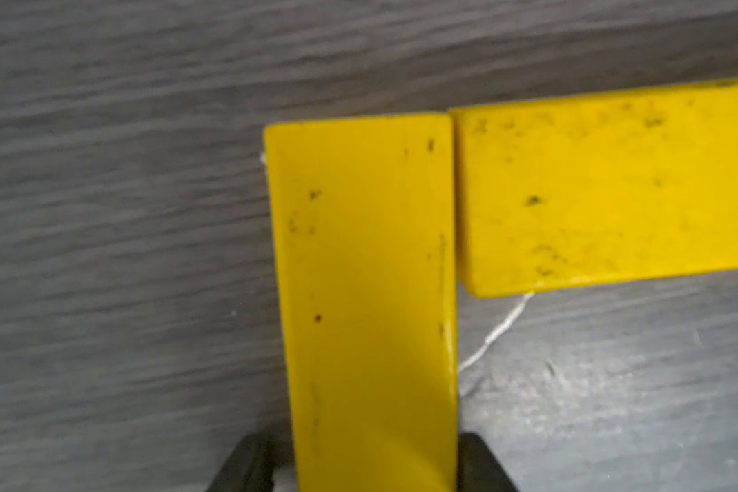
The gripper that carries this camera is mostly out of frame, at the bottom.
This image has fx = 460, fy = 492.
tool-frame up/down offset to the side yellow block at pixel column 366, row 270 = Up by 48 mm
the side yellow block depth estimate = 69 mm
